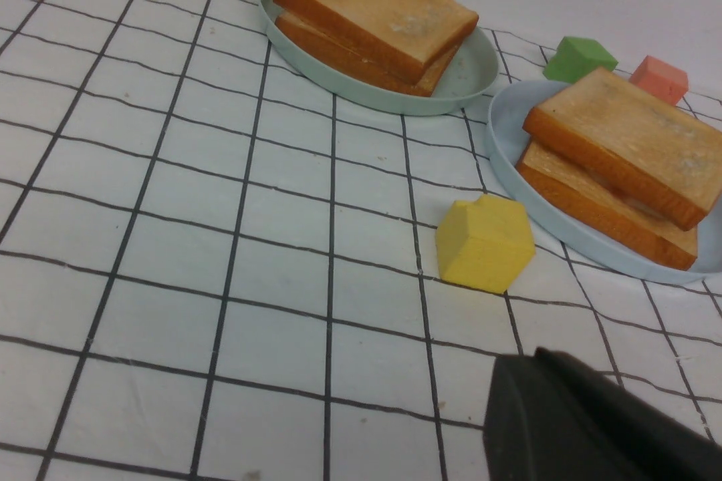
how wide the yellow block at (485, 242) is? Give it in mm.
Maybe 53 mm.

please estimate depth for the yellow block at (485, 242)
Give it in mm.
The depth is 296 mm.

